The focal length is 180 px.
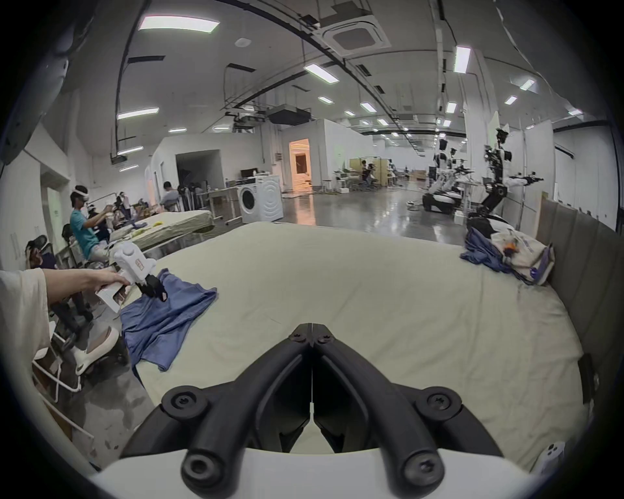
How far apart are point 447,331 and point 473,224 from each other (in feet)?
7.325

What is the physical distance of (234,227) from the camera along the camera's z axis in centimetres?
324.9

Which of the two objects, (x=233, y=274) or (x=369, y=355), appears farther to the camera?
(x=233, y=274)

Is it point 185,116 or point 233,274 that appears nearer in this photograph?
point 233,274

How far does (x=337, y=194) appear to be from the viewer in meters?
6.034

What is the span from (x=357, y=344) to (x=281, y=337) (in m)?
0.175

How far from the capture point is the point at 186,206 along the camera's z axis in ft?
17.226

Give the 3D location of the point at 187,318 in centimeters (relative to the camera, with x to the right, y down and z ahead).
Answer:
(-35.7, 19.7, 42.8)

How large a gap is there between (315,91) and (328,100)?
64.2cm

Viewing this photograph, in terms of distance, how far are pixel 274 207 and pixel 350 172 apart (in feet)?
14.859

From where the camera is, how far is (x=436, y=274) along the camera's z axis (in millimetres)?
578

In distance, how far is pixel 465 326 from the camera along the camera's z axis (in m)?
0.339

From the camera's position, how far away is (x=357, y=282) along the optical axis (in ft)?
1.942

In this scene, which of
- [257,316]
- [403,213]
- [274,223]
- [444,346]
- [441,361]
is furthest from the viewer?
[403,213]

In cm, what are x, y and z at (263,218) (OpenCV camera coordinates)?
(-84.7, -54.1, 310.9)

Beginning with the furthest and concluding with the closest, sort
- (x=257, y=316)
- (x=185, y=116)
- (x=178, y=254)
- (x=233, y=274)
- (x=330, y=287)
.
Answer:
(x=185, y=116), (x=178, y=254), (x=233, y=274), (x=330, y=287), (x=257, y=316)

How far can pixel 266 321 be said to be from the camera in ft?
1.489

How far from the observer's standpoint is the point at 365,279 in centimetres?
60.5

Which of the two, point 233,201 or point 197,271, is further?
point 233,201

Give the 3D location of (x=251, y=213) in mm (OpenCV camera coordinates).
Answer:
(-1075, -650, 3156)

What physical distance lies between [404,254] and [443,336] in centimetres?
46.2

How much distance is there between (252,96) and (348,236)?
635.0 centimetres

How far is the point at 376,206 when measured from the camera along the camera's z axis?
4082mm
